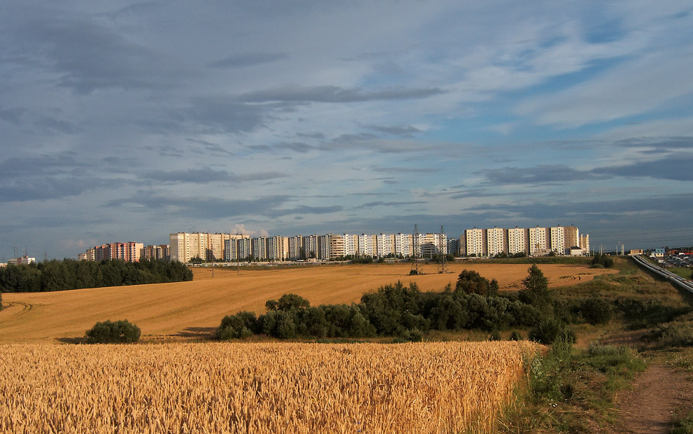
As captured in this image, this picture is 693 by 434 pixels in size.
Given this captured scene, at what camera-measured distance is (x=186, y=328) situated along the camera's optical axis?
46.0m

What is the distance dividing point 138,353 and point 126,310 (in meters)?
47.4

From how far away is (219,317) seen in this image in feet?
170

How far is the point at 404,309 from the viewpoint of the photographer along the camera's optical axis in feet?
148

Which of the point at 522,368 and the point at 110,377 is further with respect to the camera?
the point at 522,368

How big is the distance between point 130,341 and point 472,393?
3232cm

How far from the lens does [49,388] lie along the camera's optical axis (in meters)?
8.75

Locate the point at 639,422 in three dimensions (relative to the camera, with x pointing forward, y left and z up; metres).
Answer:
(9.53, -5.22, -3.67)

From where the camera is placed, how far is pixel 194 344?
971 inches

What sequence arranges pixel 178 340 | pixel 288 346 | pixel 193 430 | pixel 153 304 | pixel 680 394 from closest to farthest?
1. pixel 193 430
2. pixel 680 394
3. pixel 288 346
4. pixel 178 340
5. pixel 153 304

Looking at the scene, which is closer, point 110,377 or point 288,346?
point 110,377

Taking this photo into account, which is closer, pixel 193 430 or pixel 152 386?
pixel 193 430

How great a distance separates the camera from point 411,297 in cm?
4658

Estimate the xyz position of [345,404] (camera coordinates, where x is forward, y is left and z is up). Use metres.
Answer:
(6.85, 0.01, -2.44)

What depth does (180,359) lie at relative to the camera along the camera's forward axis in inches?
561

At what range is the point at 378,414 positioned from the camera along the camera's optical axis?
6.48 meters

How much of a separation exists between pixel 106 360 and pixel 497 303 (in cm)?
3537

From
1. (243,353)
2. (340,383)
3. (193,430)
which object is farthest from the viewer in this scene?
(243,353)

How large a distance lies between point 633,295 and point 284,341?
36.9 metres

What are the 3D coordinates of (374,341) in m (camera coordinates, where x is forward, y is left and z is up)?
(38.27, -2.02, -9.06)

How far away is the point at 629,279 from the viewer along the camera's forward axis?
239ft

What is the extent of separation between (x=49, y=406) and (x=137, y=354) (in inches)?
367

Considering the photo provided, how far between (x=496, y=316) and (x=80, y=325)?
127 feet
